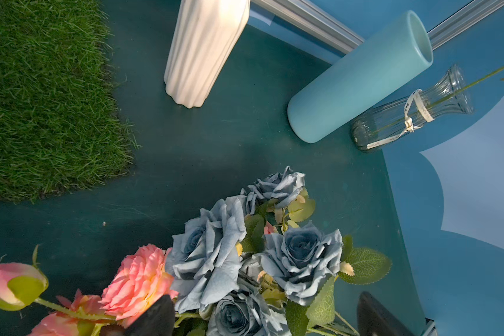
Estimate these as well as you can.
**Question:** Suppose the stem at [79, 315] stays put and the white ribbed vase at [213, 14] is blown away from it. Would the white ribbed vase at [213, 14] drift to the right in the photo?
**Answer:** yes

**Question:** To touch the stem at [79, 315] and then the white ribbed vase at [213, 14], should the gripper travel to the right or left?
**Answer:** right

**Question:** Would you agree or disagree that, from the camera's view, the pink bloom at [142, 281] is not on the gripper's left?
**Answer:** disagree

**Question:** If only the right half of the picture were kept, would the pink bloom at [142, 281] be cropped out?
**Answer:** yes

